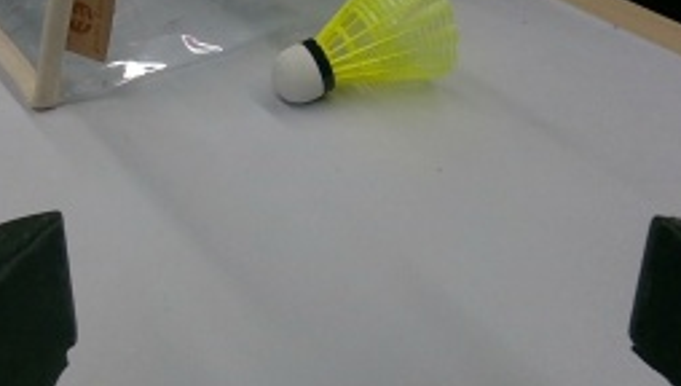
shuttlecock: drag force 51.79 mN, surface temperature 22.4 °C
How far away from the viewer does the shuttlecock @ x=374, y=44 sit, in inches? Leave out the unit.
10.4
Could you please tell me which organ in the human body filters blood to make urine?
The kidneys filter blood to make urine.
please estimate depth for point x=591, y=261
[inches] Leave out the unit.
9.0
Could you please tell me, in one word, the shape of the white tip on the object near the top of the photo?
Rounded
If you measured straight from point x=159, y=226 to the shuttlecock @ x=374, y=44 with a ruler, what would you get, in inches? Leave out the unit.
5.0
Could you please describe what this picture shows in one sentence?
A yellow shuttlecock with a white tip and a black band lies on a pale surface, with clear plastic and a wooden piece at the upper left and dark gripper fingers at the lower edges.
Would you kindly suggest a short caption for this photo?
Shuttlecock on a white surface
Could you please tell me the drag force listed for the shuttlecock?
The shuttlecock's listed drag force is 51.79 mN.
Depth to point x=623, y=119, please. [inches] Leave out the unit.
11.8
